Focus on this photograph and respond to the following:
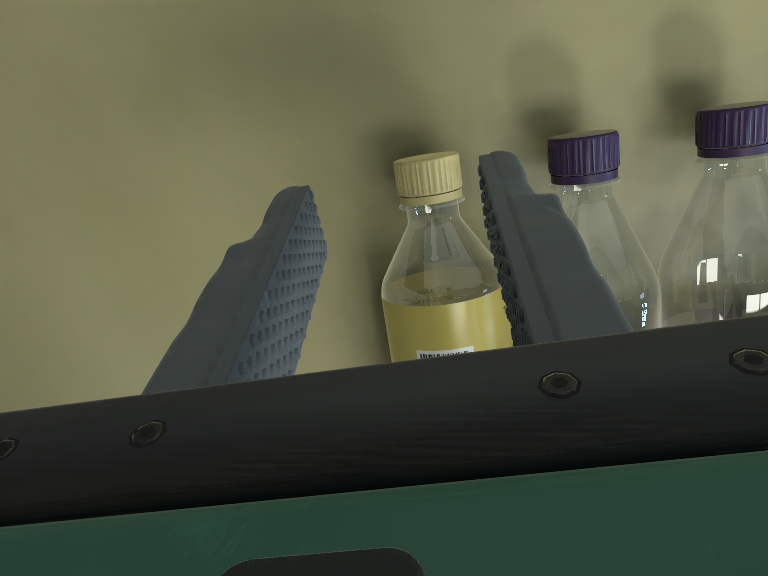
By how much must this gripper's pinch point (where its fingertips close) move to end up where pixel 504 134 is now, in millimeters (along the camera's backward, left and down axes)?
(-121, -57, -53)

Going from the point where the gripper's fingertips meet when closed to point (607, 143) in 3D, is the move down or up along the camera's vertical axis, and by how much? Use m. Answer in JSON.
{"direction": "up", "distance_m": 0.037}

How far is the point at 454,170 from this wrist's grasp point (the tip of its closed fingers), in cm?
9.7

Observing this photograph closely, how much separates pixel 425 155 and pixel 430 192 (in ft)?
0.085

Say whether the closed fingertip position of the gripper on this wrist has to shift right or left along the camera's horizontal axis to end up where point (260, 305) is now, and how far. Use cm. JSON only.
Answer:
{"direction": "left", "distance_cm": 3.0}

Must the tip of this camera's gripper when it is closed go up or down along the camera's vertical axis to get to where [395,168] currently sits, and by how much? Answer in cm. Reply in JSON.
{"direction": "up", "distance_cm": 3.1}

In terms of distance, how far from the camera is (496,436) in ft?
0.207

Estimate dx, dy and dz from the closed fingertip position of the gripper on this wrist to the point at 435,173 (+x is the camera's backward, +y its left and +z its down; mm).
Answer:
(-84, -18, -26)

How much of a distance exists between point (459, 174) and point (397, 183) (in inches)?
1.15

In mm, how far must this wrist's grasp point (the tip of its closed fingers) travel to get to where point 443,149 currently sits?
137

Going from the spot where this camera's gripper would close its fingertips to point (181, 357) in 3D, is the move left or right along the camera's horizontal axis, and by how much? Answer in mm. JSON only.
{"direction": "left", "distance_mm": 42}

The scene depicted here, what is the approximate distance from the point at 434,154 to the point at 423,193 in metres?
0.025

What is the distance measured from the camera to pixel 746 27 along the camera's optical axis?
281 millimetres

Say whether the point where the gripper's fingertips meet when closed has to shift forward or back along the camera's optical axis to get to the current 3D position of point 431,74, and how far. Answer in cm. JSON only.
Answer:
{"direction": "forward", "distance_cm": 11.6}

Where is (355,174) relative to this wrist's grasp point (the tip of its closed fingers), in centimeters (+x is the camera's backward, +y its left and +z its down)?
(-13.4, 2.0, -3.5)

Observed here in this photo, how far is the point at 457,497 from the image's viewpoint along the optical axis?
0.186ft

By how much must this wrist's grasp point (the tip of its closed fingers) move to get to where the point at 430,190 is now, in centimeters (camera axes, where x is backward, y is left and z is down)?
(-8.6, -1.6, -1.9)

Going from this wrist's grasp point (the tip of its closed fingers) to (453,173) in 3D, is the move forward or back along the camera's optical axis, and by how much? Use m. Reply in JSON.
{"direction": "forward", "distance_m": 0.089}

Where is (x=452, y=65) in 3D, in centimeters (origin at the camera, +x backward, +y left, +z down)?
(-29.7, -3.4, -11.1)

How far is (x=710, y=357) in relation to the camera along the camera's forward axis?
6.7 cm
